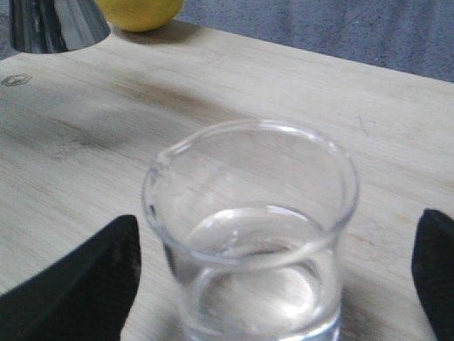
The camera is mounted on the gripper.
**Question:** Figure out the distance from the fingertips to the cutting board at (88, 114). Report lengths in centimeters. Round it. Leave out the unit.
**Answer:** 16

**Question:** Figure out the distance from the fingertips to the jigger at (55, 15). Report lengths in centimeters. Round it. Leave out the unit.
**Answer:** 14

